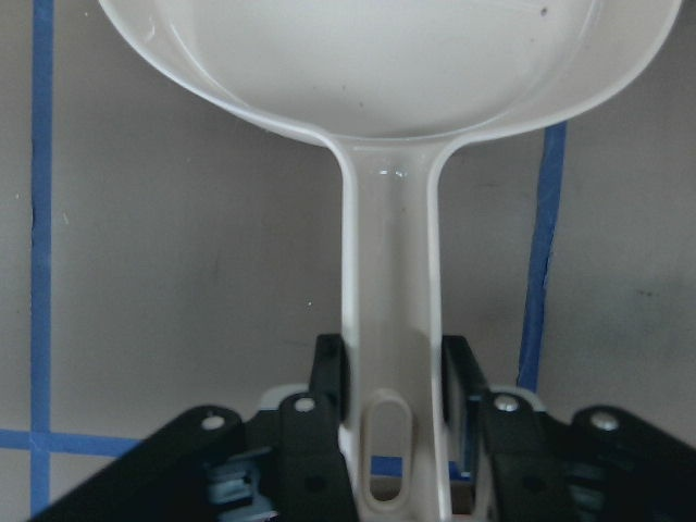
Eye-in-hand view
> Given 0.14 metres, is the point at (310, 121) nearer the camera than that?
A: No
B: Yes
A
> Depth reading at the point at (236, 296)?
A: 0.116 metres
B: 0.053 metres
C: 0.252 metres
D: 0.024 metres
C
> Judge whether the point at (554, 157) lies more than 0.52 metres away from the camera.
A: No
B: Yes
A
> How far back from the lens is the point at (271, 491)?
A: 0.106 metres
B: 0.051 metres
A
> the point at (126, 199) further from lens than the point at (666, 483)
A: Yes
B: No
A
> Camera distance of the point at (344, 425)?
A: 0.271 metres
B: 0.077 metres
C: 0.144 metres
C
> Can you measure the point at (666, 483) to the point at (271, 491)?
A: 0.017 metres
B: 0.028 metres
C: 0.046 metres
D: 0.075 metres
D
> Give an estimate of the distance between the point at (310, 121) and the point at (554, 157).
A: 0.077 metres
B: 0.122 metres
B
